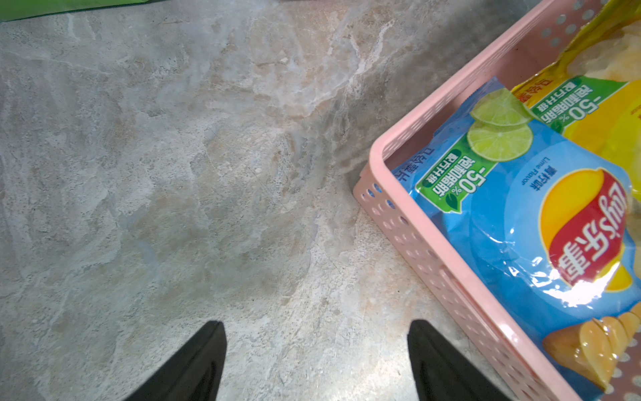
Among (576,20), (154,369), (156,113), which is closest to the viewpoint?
(154,369)

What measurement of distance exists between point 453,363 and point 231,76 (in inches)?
10.50

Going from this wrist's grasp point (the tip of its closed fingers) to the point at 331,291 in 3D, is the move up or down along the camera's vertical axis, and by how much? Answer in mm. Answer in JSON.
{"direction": "down", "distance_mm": 21}

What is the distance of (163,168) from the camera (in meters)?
0.202

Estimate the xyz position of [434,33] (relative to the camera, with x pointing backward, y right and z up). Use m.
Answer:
(-0.278, 0.146, 0.197)

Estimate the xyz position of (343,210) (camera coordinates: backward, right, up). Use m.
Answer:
(-0.215, 0.026, -0.006)

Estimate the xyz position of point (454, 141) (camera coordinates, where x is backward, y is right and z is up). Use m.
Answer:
(-0.180, 0.110, 0.047)

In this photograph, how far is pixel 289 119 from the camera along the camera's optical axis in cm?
22.8

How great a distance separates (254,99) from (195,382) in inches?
8.67

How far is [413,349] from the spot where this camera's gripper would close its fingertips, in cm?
4.0

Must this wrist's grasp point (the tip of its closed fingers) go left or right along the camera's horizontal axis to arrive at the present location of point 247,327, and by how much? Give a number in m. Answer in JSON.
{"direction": "left", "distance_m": 0.056}

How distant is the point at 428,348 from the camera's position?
0.258 ft

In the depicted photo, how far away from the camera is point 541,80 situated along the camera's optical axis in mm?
221

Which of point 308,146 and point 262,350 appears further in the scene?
point 308,146

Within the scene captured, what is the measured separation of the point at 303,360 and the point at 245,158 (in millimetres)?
172

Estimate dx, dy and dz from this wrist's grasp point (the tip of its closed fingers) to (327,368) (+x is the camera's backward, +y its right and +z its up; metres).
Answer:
(-0.089, 0.009, -0.075)

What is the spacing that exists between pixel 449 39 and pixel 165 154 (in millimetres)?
346

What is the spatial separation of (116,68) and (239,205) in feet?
0.574

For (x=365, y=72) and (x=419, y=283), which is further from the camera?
(x=365, y=72)

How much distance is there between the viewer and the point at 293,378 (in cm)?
18.0

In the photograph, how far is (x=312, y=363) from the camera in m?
0.184

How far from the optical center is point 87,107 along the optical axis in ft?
0.674

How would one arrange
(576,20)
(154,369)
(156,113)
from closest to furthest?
(154,369)
(156,113)
(576,20)

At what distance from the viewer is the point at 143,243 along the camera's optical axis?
18.7 centimetres

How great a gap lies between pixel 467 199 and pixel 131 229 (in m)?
0.268

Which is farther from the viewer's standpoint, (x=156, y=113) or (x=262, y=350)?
(x=156, y=113)

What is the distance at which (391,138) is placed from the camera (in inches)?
5.64
